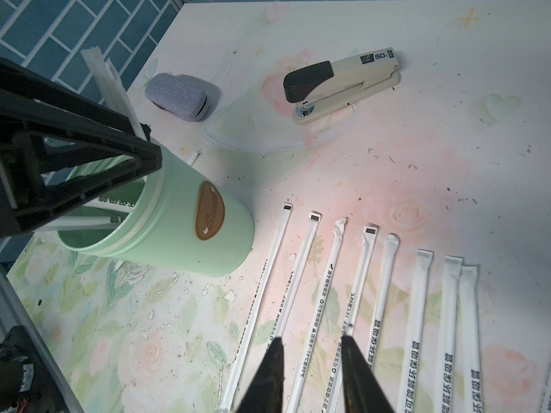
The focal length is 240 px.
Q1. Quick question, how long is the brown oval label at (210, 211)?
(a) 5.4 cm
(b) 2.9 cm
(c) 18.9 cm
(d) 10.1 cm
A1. (a) 5.4 cm

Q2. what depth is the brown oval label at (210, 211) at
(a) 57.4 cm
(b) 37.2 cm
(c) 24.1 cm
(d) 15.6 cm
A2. (c) 24.1 cm

